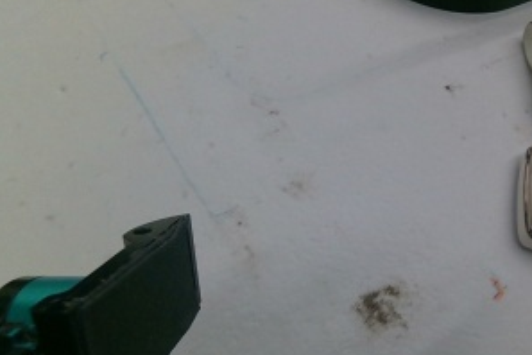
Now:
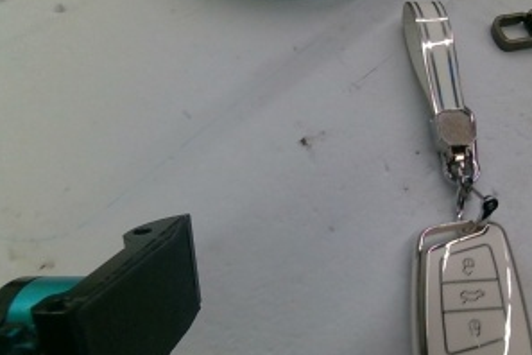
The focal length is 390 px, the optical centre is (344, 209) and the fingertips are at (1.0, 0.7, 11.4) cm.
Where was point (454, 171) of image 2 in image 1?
out of view
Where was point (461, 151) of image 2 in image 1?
out of view
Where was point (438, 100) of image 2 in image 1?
out of view
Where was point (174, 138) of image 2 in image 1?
[359, 67]
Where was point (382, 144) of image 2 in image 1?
[502, 101]
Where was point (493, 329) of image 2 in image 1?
out of view
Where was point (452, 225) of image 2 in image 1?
out of view
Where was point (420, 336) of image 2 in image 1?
[524, 198]
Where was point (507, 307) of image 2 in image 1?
out of view
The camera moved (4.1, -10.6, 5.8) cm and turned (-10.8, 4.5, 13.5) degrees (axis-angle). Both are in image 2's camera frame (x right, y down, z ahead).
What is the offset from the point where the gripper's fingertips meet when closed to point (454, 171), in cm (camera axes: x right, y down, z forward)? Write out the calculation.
Match in image 1: out of view, so can't triangulate
Depth by eye ≈ 16.7 cm
Right of the camera = (x − centre x) × depth ÷ focal length = (454 − 344) × 16.7 ÷ 390 = 4.7 cm
Down from the camera = (y − centre y) × depth ÷ focal length = (171 − 209) × 16.7 ÷ 390 = -1.6 cm
From the fingertips = (right, down, depth) − fingertips = (4.7, -1.6, 16.7) − (1.0, 0.7, 11.4) = (3.7, -2.3, 5.3) cm
Is that point where the fingertips would close? no
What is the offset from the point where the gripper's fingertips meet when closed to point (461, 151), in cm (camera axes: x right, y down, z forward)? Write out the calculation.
Match in image 1: out of view, so can't triangulate
Depth by eye ≈ 16.8 cm
Right of the camera = (x − centre x) × depth ÷ focal length = (461 − 344) × 16.8 ÷ 390 = 5.0 cm
Down from the camera = (y − centre y) × depth ÷ focal length = (151 − 209) × 16.8 ÷ 390 = -2.5 cm
From the fingertips = (right, down, depth) − fingertips = (5.0, -2.5, 16.8) − (1.0, 0.7, 11.4) = (4.0, -3.2, 5.4) cm
Is that point where the fingertips would close? no
